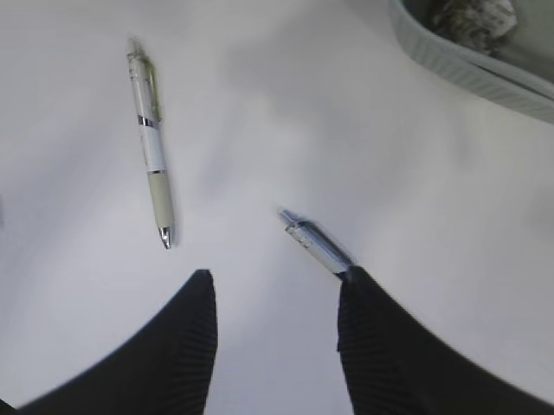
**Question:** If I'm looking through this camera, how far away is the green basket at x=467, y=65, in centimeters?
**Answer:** 18.9 cm

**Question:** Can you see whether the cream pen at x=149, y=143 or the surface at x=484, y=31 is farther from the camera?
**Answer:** The cream pen at x=149, y=143

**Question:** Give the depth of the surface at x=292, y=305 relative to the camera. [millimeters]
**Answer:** 293 mm

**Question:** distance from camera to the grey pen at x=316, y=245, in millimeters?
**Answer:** 280 mm

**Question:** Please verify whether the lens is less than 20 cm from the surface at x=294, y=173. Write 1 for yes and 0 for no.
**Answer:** 0

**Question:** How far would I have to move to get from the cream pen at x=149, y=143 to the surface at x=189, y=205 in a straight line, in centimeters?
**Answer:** 5.1 cm

